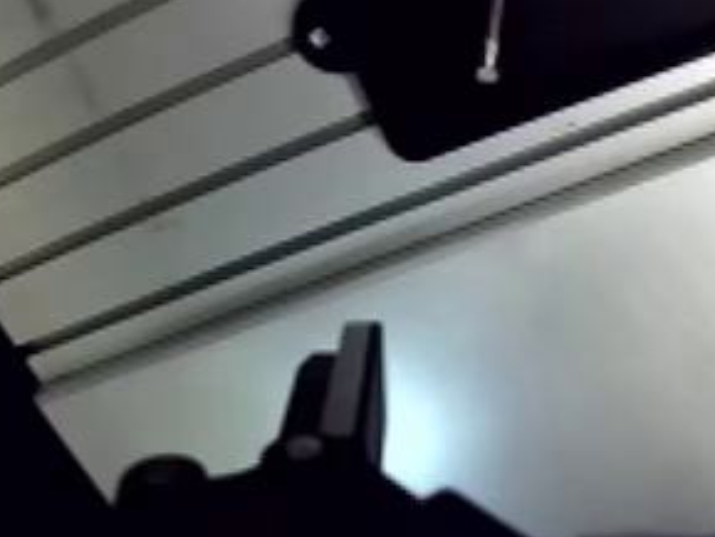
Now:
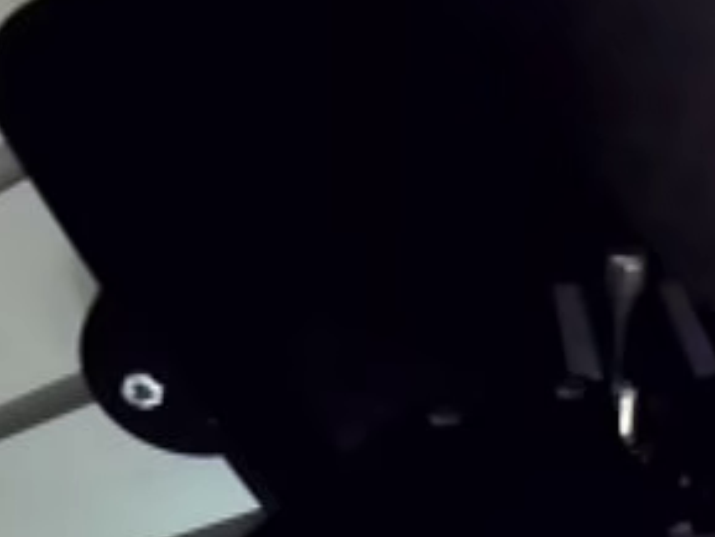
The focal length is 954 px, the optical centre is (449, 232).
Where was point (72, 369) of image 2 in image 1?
[286, 37]
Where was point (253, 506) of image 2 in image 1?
[360, 108]
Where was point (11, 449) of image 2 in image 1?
[244, 81]
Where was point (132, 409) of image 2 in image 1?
[314, 48]
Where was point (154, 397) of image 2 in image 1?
[326, 38]
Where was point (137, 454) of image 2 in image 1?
[305, 82]
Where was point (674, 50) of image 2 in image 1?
out of view
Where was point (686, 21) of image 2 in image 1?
out of view
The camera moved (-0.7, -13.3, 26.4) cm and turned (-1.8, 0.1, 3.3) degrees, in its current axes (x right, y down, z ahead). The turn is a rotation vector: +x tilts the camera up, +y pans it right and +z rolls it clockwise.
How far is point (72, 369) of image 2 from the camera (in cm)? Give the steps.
Same point in image 1: (286, 37)
Lens distortion: too large to triangulate
Estimated depth ≈ 18.6 cm
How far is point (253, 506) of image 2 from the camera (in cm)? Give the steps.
Same point in image 1: (360, 108)
Lens distortion: too large to triangulate
Estimated depth ≈ 20.6 cm
